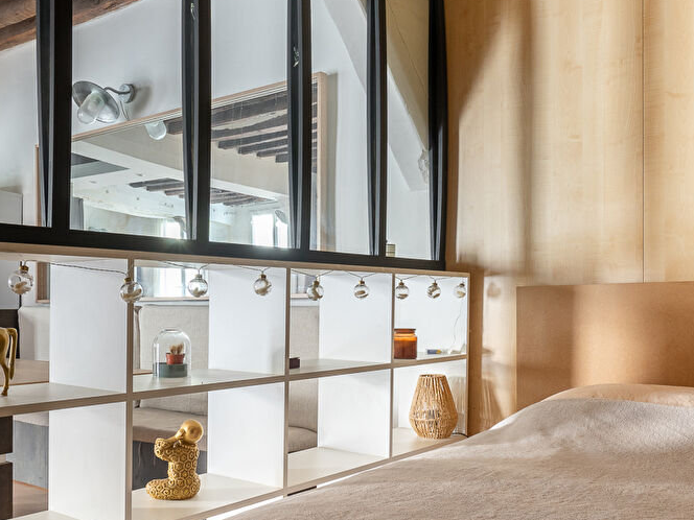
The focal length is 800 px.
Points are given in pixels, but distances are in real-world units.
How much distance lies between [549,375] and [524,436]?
88cm

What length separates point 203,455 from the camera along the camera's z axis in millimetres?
3213

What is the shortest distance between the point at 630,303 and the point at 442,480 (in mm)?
1476

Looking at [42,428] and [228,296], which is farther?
[42,428]

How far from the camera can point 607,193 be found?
10.1 ft

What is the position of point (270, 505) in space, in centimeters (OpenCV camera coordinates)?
(-15, 48, 151)

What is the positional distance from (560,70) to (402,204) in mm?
771

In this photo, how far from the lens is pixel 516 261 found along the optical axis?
329cm

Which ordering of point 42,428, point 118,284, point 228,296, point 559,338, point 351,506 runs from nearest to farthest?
point 351,506 < point 118,284 < point 228,296 < point 559,338 < point 42,428

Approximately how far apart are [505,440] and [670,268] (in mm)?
1047

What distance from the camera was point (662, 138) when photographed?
9.78 feet

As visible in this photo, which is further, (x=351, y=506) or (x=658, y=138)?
(x=658, y=138)

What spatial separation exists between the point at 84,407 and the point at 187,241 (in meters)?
0.60

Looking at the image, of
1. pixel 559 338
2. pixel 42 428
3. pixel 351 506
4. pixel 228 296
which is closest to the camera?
pixel 351 506

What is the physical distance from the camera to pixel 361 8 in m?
3.13

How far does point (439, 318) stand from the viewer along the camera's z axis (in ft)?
11.4

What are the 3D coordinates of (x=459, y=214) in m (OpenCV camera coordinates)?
(0.46, -0.18, 3.48)

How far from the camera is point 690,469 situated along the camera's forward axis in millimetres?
2015

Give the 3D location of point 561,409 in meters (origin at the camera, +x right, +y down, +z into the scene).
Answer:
(0.61, 0.44, 2.37)

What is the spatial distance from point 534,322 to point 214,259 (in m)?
1.44

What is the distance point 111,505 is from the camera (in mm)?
1928

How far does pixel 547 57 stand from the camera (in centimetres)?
326

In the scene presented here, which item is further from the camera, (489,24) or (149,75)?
(489,24)
